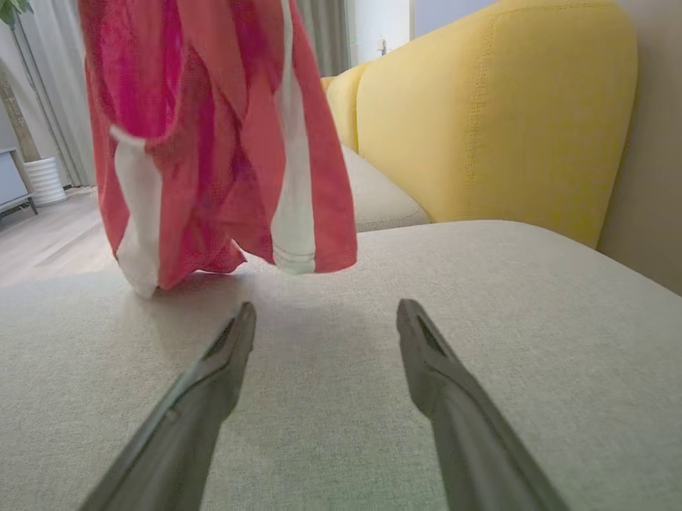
[INFO] the yellow cushion at pixel (490, 113) distance from viewpoint (inches): 24
[INFO] estimated 3D distance, the yellow cushion at pixel (490, 113) to the point at (604, 252) (inches): 15
[INFO] closer to camera (the point at (656, 460) vs the point at (425, 364)): point at (425, 364)
[INFO] the point at (529, 311) camera depth (inches): 12
[INFO] camera range to the point at (51, 37) (inches): 121
